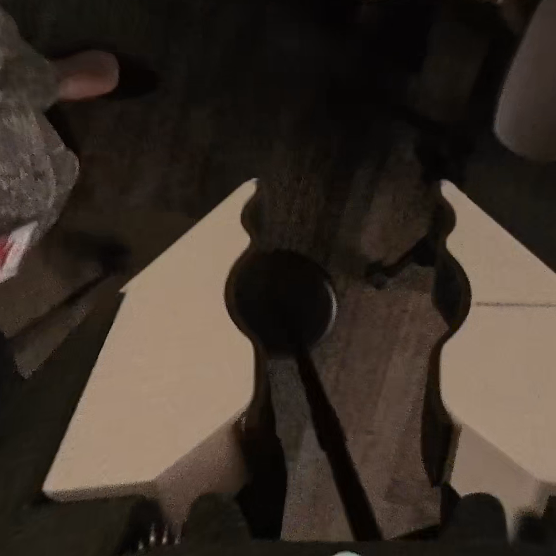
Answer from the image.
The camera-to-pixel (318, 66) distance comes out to 1.086 m.
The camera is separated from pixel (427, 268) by 1.208 m.
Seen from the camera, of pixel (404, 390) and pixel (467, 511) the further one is pixel (404, 390).
